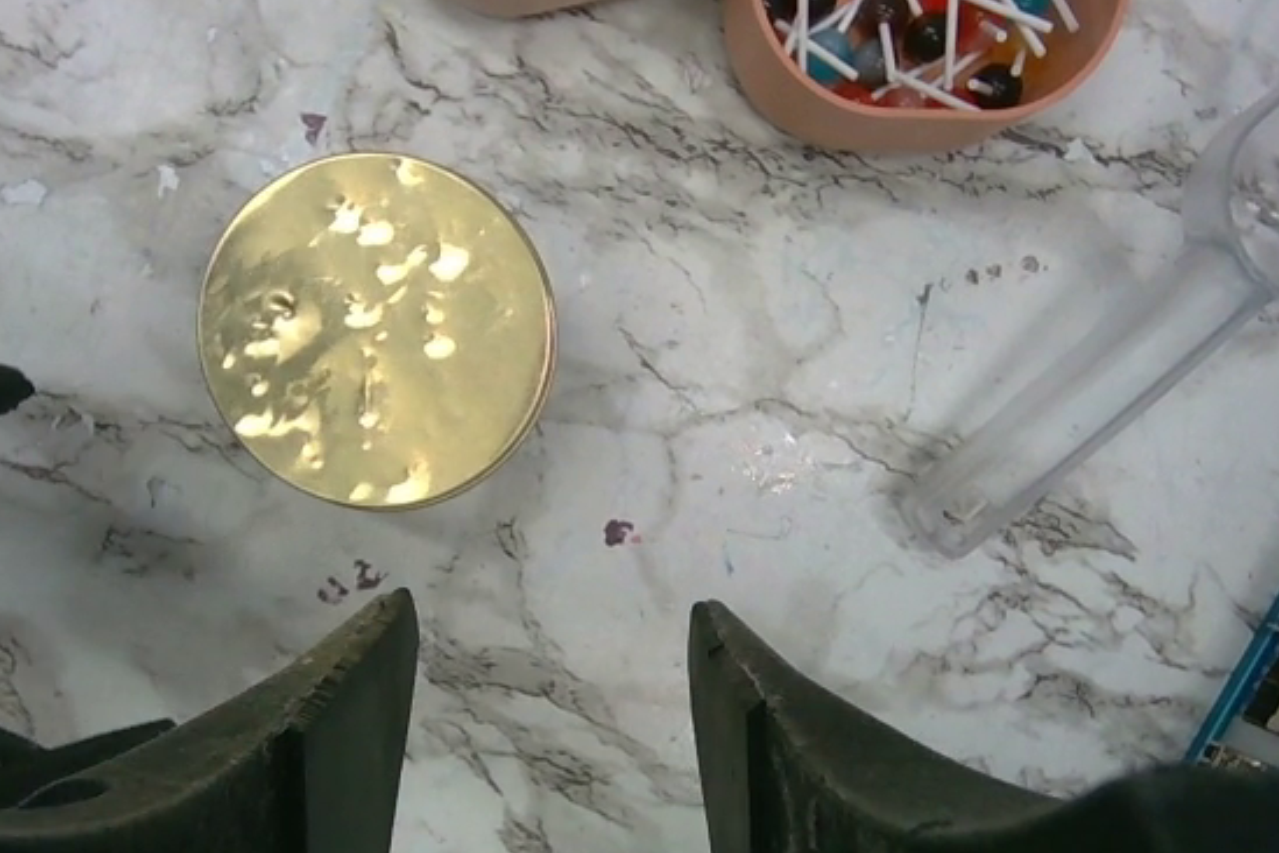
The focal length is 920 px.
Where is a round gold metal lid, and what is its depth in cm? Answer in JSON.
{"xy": [378, 322], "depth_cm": 21.3}
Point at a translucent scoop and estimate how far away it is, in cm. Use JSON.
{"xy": [1254, 196], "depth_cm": 29.0}
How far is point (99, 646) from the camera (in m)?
0.28
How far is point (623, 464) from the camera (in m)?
0.29
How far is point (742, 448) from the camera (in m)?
0.29
